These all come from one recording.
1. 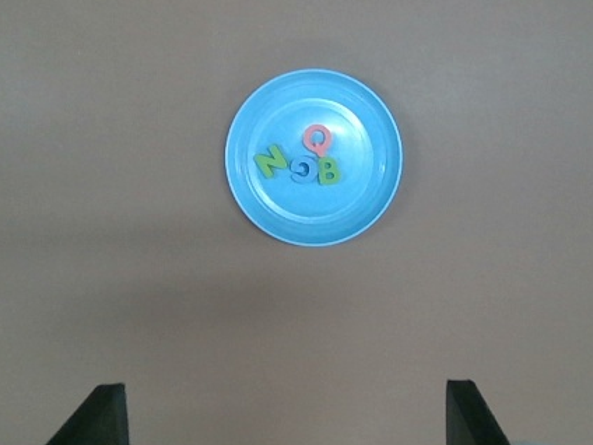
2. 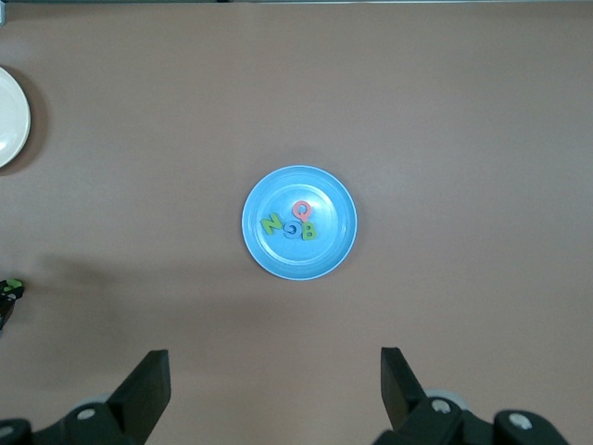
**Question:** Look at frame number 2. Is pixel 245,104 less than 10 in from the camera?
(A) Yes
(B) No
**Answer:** (B) No

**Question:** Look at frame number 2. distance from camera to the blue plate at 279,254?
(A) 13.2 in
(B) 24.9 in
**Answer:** (B) 24.9 in

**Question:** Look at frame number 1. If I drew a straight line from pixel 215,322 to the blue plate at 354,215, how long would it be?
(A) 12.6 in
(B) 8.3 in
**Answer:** (B) 8.3 in

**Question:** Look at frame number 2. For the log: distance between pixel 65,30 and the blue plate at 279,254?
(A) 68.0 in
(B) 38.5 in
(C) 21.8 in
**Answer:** (C) 21.8 in

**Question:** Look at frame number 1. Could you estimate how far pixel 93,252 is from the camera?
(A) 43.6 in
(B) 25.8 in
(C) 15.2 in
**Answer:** (B) 25.8 in

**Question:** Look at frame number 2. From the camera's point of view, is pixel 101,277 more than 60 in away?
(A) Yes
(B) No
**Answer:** (B) No

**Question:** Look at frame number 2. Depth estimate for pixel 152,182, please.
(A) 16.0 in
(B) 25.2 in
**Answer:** (B) 25.2 in

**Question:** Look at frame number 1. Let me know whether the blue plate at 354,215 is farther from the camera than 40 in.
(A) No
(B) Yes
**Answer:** (A) No

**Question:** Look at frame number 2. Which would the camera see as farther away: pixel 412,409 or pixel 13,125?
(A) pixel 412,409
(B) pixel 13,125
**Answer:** (B) pixel 13,125

